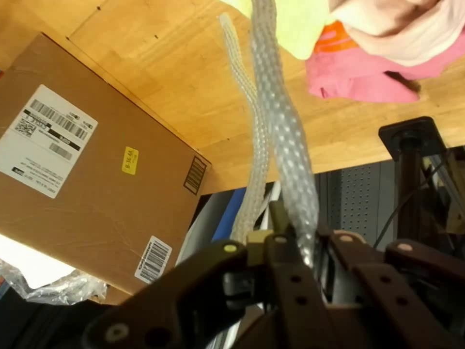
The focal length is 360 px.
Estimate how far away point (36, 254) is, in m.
0.658
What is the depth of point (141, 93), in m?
0.642
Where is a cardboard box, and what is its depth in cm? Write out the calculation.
Pixel: (106, 189)
Opposite edges: (23, 244), (132, 103)
Apparent span = √((132 − 23)² + (244 − 103)²) = 178 px
Real span ≈ 30.5 cm
Depth = focal length × real span / apparent span = 360 × 30.5 / 178 = 61.7 cm
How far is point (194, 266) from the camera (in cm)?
11.1
